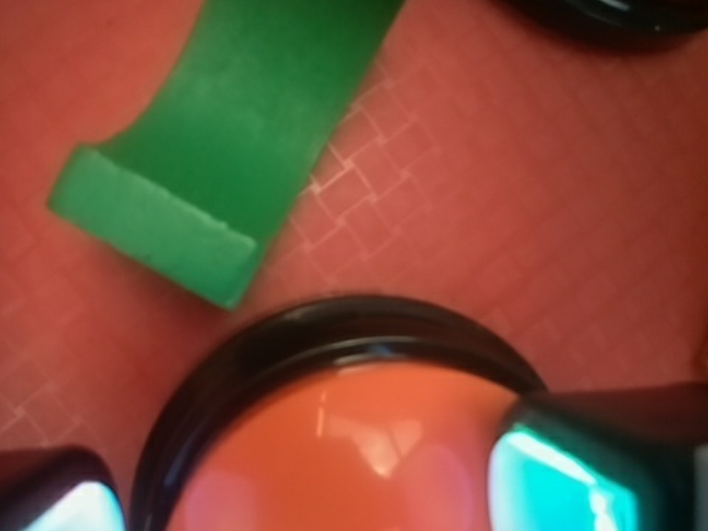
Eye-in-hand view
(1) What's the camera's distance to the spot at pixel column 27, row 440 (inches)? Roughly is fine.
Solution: about 3 inches
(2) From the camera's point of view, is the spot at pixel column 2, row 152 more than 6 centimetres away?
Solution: yes
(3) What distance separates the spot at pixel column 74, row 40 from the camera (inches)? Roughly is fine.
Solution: about 3 inches
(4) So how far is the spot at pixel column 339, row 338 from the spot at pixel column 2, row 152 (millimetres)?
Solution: about 74 millimetres
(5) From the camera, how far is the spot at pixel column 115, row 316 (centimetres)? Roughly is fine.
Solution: about 9 centimetres
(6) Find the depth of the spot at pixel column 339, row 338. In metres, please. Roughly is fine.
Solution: about 0.08 metres
